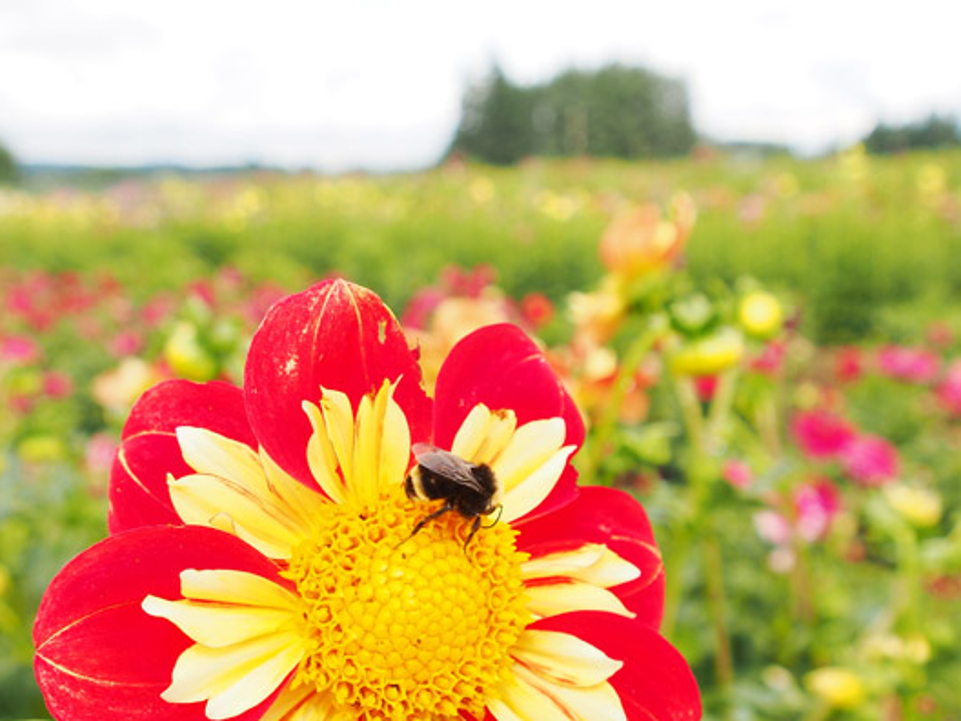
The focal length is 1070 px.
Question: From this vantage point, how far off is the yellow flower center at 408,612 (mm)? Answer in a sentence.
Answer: The range from the camera to the yellow flower center at 408,612 is 151 millimetres.

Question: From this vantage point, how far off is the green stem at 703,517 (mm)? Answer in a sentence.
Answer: The range from the camera to the green stem at 703,517 is 294 millimetres.

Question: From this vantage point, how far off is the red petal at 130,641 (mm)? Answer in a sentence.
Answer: The range from the camera to the red petal at 130,641 is 146 millimetres.

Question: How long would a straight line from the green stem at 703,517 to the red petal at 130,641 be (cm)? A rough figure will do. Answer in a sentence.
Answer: Measured in 3D, the distance from the green stem at 703,517 to the red petal at 130,641 is 19 centimetres.

